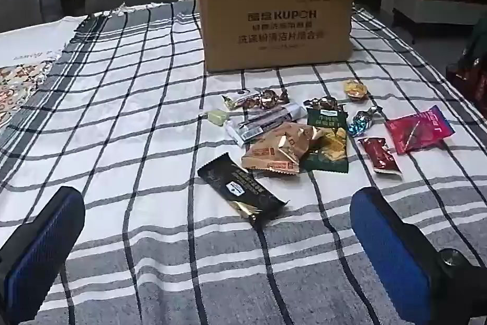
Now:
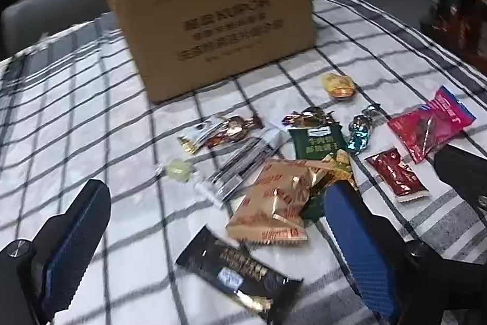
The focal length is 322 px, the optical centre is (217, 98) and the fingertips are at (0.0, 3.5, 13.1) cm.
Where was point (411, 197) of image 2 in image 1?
[385, 171]
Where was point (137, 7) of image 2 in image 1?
out of view
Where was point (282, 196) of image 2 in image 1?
[288, 138]
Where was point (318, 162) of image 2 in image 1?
[321, 128]
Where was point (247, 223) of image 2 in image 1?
[258, 155]
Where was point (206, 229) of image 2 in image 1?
[227, 154]
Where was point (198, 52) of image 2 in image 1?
[254, 40]
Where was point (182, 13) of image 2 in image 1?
[248, 7]
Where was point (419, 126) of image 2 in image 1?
[408, 129]
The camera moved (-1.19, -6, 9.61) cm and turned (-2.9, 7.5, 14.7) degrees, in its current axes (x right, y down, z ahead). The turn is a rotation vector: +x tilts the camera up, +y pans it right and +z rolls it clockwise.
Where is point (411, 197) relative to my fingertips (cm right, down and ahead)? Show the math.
Same point in image 1: (385, 171)
Lens distortion: too large to triangulate
Depth ≈ 21.3 cm
Right of the camera ≈ 15.4 cm
Down from the camera ≈ 7.9 cm
Offset = (right, down, depth) − fingertips = (15.4, 7.9, 21.3) − (0.0, 3.5, 13.1) = (15.4, 4.4, 8.2) cm
If I closed now, would that point be between the fingertips? no
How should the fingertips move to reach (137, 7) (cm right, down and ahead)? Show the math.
Same point in image 1: out of view, so can't triangulate
Depth ≈ 31.8 cm
Right of the camera ≈ -8.3 cm
Down from the camera ≈ -9.4 cm
Offset = (right, down, depth) − fingertips = (-8.3, -9.4, 31.8) − (0.0, 3.5, 13.1) = (-8.3, -12.9, 18.7) cm
If I closed now, would that point be between the fingertips? no
